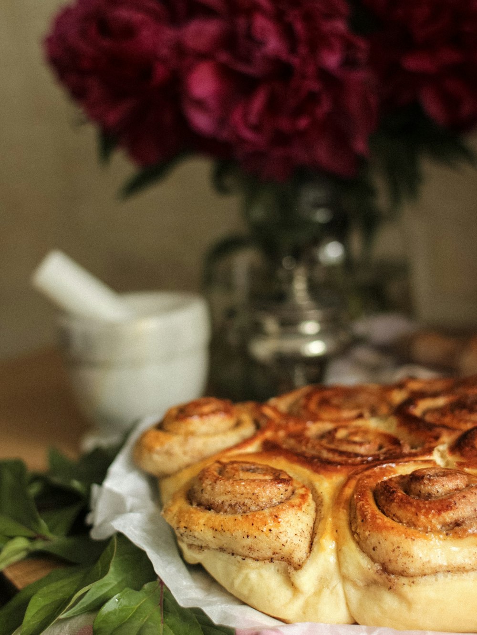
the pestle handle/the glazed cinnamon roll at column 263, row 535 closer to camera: the glazed cinnamon roll
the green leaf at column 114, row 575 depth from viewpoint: 47.2 cm
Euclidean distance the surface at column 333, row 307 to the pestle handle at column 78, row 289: 19.1 cm
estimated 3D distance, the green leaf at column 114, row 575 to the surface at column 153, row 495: 6.4 cm
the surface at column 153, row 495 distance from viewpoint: 52.9 cm
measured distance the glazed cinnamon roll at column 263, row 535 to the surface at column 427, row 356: 33.7 cm
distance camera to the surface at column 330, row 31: 63.4 cm
